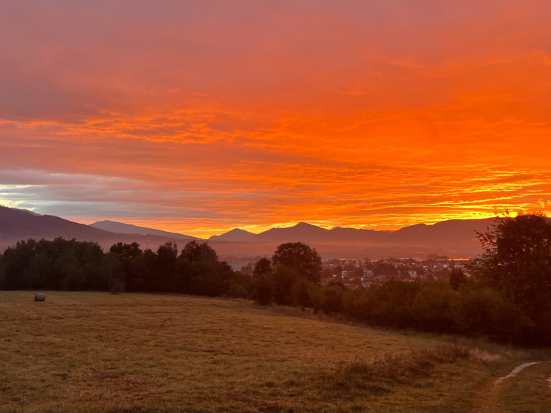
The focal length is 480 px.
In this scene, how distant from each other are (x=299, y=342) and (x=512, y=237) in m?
32.8

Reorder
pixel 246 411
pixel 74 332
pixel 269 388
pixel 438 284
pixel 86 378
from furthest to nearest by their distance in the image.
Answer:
pixel 438 284, pixel 74 332, pixel 86 378, pixel 269 388, pixel 246 411

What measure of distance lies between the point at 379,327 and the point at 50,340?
138 feet

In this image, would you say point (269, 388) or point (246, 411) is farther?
point (269, 388)

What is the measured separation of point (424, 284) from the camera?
65357 millimetres

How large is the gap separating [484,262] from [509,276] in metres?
4.79

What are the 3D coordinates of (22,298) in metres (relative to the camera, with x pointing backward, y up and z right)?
(-76.02, -14.24, -38.74)

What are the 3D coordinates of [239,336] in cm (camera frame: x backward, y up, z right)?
(-3902, -1059, -287)

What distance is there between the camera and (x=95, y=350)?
98.8ft

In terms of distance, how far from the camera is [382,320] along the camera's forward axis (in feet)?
212

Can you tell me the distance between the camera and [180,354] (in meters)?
28.8

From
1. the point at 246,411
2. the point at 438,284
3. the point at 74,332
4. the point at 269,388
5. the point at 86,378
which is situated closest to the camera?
the point at 246,411

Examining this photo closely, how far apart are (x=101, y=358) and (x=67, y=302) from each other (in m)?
48.0

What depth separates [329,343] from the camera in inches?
1458

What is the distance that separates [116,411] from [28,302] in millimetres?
62031

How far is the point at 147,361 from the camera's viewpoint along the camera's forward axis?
26.2 m

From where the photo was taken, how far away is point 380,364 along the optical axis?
22261 mm

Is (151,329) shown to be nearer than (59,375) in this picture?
No

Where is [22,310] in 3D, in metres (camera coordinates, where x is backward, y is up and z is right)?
(-55.50, -11.71, -28.29)

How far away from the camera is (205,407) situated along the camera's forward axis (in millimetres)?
15232

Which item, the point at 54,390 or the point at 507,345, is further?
the point at 507,345

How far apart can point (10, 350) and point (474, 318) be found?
4234 cm

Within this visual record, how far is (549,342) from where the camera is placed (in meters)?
49.9
